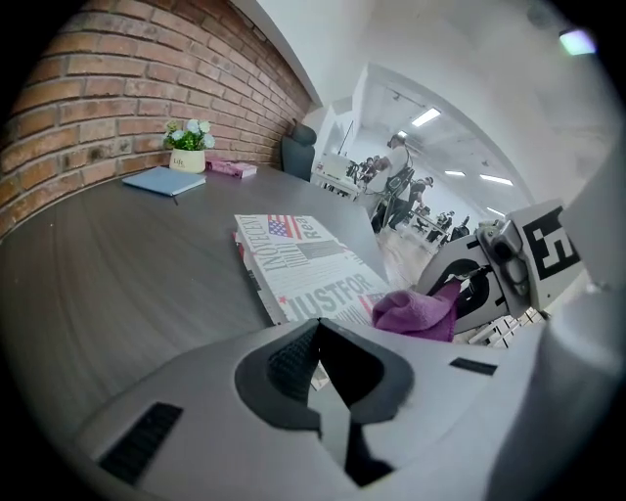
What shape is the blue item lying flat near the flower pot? Flat and rectangular
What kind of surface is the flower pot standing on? A dark tabletop
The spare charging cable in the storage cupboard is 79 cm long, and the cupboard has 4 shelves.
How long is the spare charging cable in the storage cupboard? The spare charging cable is 79 cm long.
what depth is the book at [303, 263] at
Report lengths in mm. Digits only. 192
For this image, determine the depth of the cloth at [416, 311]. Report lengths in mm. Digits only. 103
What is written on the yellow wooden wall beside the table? The wall is not yellow wood; it is made of reddish-brown brick, and no writing is visible on it.
